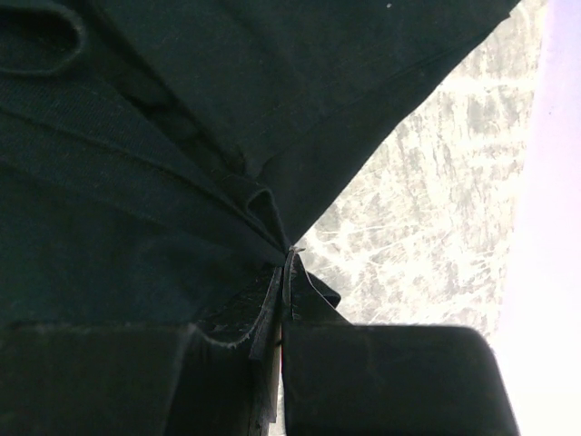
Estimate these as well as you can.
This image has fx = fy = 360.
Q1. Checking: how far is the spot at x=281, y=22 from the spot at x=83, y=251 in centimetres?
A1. About 13.5 cm.

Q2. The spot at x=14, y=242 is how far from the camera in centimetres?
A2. About 14.8 cm.

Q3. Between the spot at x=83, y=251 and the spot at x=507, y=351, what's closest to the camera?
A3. The spot at x=83, y=251.

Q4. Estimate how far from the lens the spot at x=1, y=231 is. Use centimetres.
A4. About 14.5 cm.

